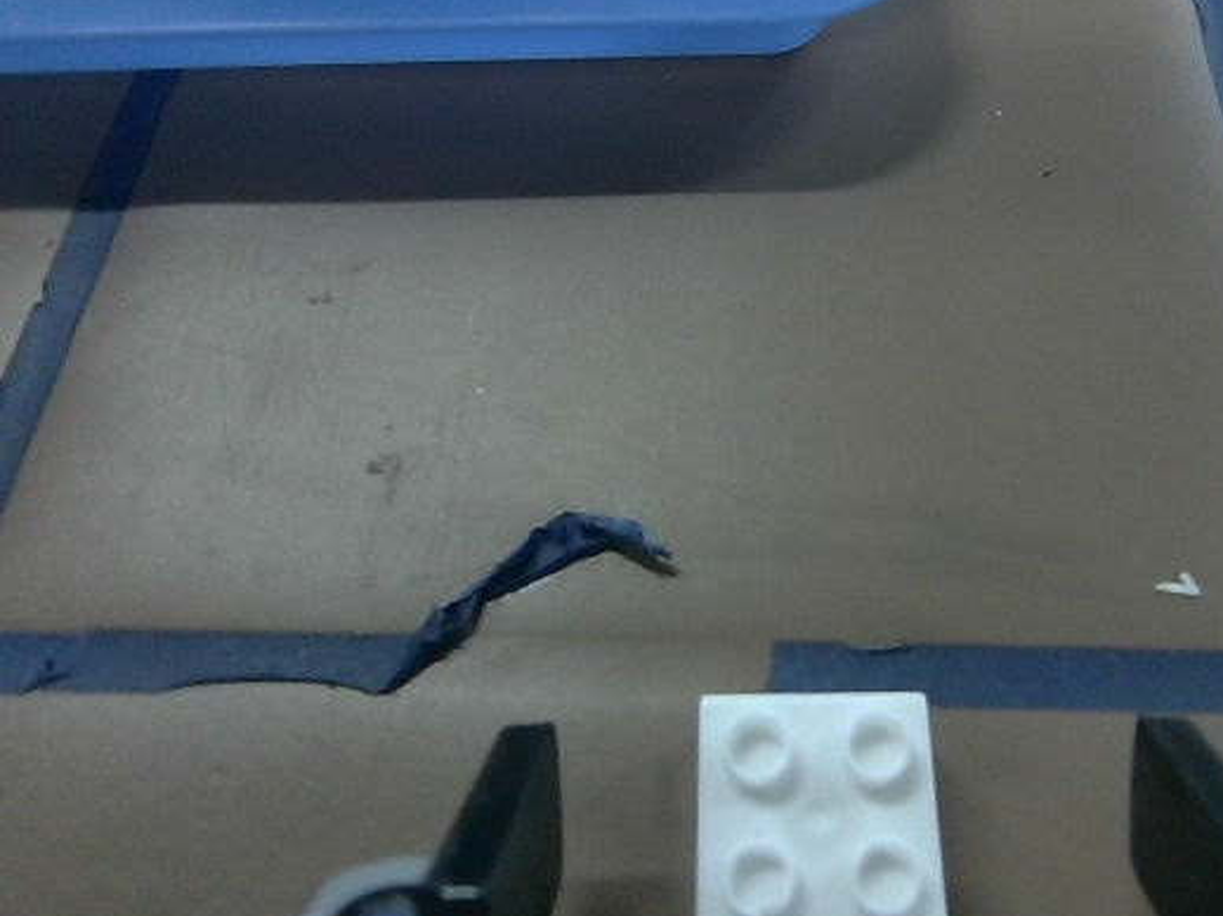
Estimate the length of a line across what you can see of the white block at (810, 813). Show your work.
True size ≈ 3.1 cm
Endpoints: (700, 813), (936, 813)
Apparent size = 936 − 700 = 236 px
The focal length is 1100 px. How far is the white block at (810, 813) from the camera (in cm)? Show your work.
Depth = focal length × true size ÷ apparent size = 1100 × 3.1 ÷ 236 = 14.4 cm
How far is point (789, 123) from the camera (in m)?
0.24
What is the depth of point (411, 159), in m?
0.23
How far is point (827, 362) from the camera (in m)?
0.20
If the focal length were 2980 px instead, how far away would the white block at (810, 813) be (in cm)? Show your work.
Depth = focal length × true size ÷ apparent size = 2980 × 3.1 ÷ 236 = 39.1 cm
